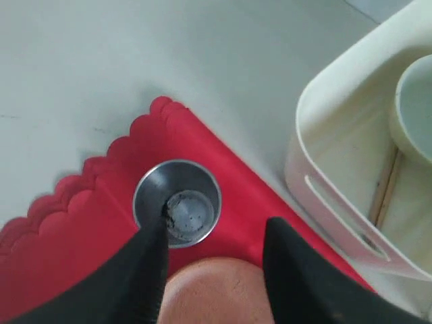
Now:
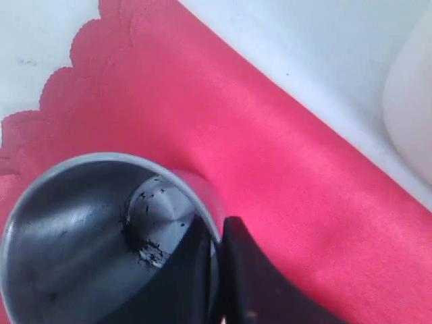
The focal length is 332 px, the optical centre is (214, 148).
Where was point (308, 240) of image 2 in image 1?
[247, 231]
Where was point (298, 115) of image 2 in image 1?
[246, 171]
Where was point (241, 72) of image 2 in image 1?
[220, 148]
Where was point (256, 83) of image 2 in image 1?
[227, 154]
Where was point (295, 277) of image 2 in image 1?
[240, 249]
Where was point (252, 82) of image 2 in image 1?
[225, 153]
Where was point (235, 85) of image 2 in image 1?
[217, 154]
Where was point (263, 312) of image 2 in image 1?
on the gripper
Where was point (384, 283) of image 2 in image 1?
hidden
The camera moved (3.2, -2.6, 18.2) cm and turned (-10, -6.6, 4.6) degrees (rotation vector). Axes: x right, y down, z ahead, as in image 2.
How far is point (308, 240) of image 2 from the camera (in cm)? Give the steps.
Match in image 1: (247, 231)
Lens distortion: small
Corrected for the turn = (247, 231) rotated by (10, 6.6, -4.6) degrees = (289, 168)
Disparity in y = 168 − 240 = -72 px
Pixels from centre = 168 − 148 = 20 px
Depth = (focal length × move down − pixels from centre × move ahead) / disparity = (332 × (-2.6) − 20 × 18.2) / (-72) = (-863.2 − 364) / (-72) = -1227.2 / (-72) = 17.0 cm
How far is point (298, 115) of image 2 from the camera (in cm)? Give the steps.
Match in image 1: (246, 171)
Lens distortion: small
Corrected for the turn = (246, 171) rotated by (10, 6.6, -4.6) degrees = (285, 108)
Disparity in x = 285 − 298 = -13 px
Pixels from centre = 285 − 214 = 71 px
Depth = (focal length × move right − pixels from centre × move ahead) / disparity = (332 × 3.2 − 71 × 18.2) / (-13) = (1062.4 − 1292.2) / (-13) = -229.8 / (-13) = 17.7 cm
